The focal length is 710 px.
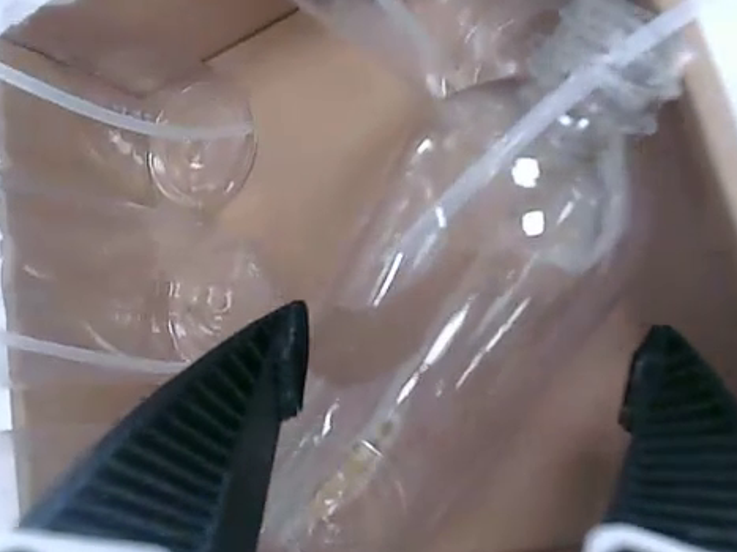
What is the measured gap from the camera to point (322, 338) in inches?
7.35

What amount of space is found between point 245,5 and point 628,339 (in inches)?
5.22

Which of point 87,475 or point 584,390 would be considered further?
point 584,390

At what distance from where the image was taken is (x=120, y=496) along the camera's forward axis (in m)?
0.088

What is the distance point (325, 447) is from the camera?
0.592ft

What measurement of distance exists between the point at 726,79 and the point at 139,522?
14.2cm

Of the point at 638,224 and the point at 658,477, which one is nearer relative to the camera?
the point at 658,477

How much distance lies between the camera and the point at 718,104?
0.335ft

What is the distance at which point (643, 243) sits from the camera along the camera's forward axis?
155 millimetres

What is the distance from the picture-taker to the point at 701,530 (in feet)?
0.277

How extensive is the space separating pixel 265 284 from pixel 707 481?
0.429 feet

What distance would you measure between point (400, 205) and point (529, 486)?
72mm

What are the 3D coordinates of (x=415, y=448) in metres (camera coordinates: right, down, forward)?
(0.011, 0.041, 0.170)

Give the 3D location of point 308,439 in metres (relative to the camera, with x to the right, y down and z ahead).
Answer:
(-0.015, 0.042, 0.183)

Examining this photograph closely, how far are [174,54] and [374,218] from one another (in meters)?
0.080

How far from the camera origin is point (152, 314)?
8.03 inches

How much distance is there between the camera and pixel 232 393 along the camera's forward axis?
10.8cm

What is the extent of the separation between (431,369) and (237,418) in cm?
7.4

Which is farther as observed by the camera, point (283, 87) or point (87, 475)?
point (283, 87)

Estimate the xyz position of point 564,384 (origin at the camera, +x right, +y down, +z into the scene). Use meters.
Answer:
(0.043, 0.024, 0.159)

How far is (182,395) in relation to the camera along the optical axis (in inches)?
4.18
